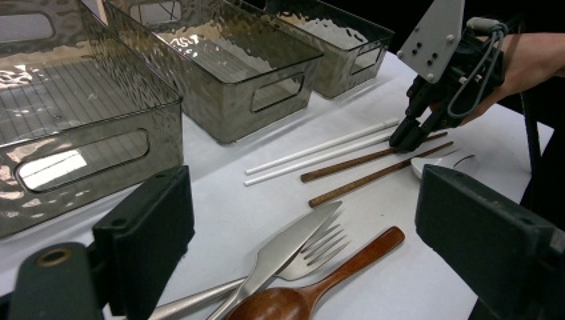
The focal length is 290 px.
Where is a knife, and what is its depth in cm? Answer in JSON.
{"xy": [277, 252], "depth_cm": 22.8}
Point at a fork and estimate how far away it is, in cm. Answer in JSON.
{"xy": [315, 255], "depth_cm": 23.6}
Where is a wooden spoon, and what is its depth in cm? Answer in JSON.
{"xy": [281, 303], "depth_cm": 19.3}
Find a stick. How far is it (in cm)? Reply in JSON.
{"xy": [357, 183], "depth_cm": 30.7}
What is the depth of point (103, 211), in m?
0.235
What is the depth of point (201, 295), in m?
0.199
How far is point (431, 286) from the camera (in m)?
0.239
